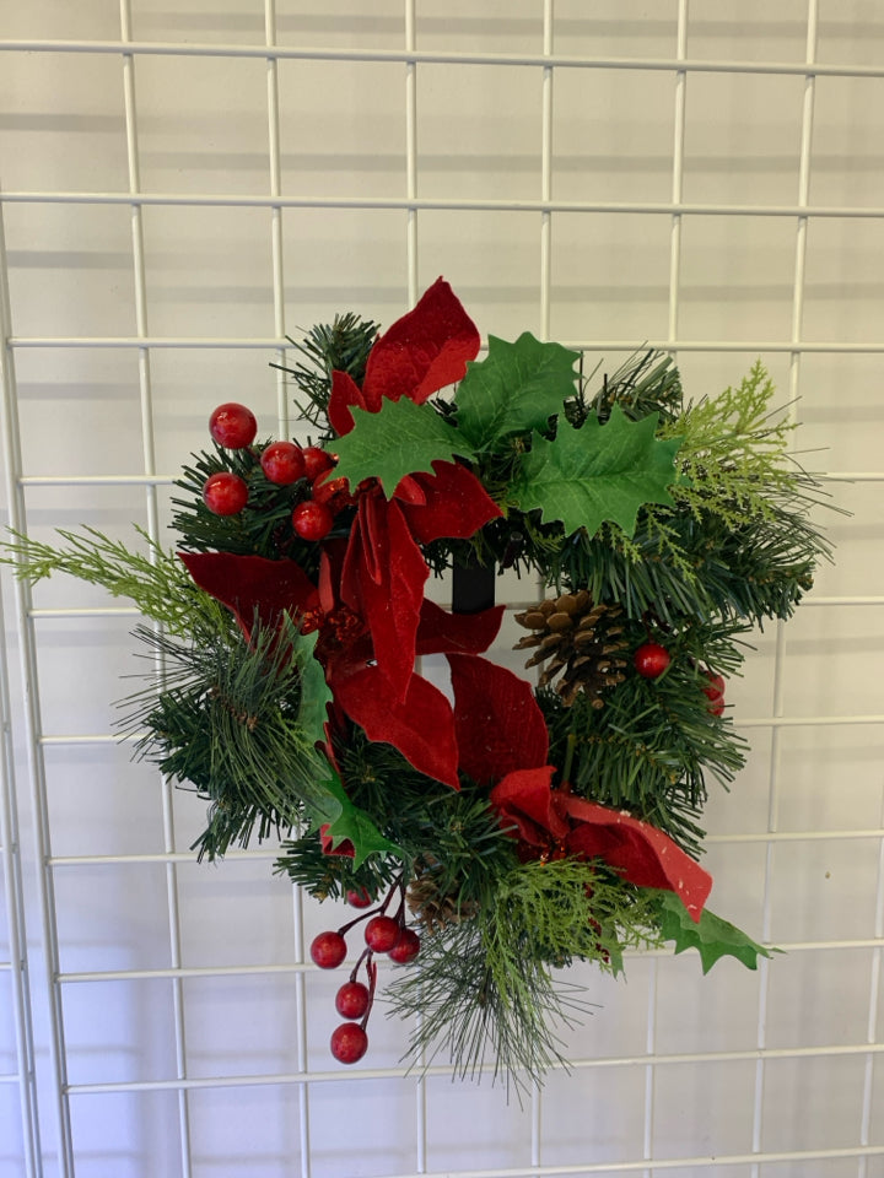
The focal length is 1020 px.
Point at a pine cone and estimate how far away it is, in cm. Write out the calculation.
Position in the image: (575, 644)
Opposite edges: (544, 601), (603, 704)
Span in pixels = √((603 - 544)² + (704 - 601)²) = 119 px
Real span ≈ 4.6 cm
Distance = focal length × real span / span in pixels = 1020 × 4.6 / 119 = 39.4 cm
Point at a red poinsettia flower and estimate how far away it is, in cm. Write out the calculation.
Position in the image: (416, 496)
Opposite edges: (394, 698), (438, 279)
Span in pixels = √((438 - 394)² + (698 - 279)²) = 421 px
Real span ≈ 13.8 cm
Distance = focal length × real span / span in pixels = 1020 × 13.8 / 421 = 33.4 cm
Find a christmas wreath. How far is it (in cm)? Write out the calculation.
Position in the image: (462, 733)
Opposite edges: (456, 297), (456, 1064)
Span in pixels = 1064 - 297 = 767 px
Real span ≈ 27.1 cm
Distance = focal length × real span / span in pixels = 1020 × 27.1 / 767 = 36.0 cm
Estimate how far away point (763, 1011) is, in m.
0.544
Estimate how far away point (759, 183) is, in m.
0.481
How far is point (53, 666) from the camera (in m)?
0.500
